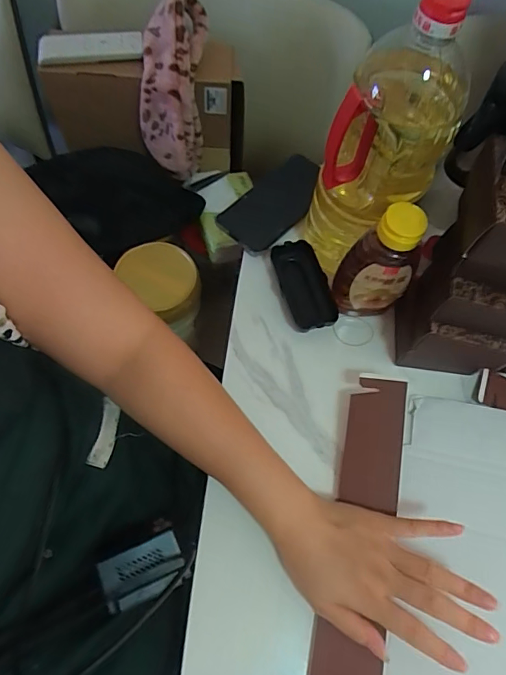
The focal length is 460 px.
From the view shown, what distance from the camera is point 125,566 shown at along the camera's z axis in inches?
16.15

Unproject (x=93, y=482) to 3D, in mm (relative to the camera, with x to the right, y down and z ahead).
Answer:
(-154, 139, 443)

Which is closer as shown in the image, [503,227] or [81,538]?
[503,227]

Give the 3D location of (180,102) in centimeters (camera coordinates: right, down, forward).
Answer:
(-9.7, -31.0, 59.8)

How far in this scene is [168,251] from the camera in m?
0.678

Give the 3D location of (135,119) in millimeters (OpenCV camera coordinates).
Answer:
(-167, -310, 644)

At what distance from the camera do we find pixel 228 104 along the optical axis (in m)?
0.646

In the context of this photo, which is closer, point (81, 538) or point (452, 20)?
point (452, 20)

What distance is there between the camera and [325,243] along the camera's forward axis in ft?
1.778

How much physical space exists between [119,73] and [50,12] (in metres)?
0.179

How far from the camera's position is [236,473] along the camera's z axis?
1.336 feet

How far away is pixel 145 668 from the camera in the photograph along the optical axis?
17.18 inches

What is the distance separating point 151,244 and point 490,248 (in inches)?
18.38

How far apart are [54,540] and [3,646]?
8.6cm

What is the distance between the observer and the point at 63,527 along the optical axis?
16.69 inches

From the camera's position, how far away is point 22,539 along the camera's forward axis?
38.3 centimetres

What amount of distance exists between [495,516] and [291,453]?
204mm

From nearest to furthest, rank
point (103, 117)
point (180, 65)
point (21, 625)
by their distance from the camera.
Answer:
1. point (21, 625)
2. point (180, 65)
3. point (103, 117)

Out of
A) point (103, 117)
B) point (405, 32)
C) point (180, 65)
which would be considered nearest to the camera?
point (405, 32)

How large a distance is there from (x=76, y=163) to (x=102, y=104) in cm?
9.0

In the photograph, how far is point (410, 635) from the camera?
36.9 centimetres

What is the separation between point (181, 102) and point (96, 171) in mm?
160

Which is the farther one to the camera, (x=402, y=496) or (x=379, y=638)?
(x=402, y=496)
